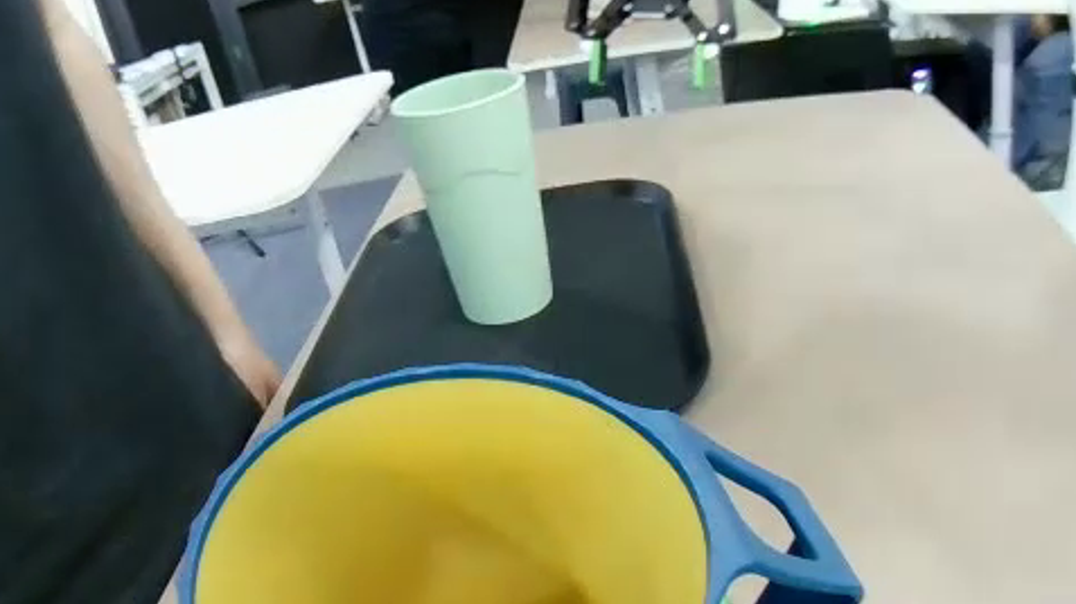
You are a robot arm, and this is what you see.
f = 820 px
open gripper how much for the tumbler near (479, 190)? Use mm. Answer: 72 mm
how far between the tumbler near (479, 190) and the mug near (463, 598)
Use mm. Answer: 380 mm
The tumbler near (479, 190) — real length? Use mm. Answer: 176 mm
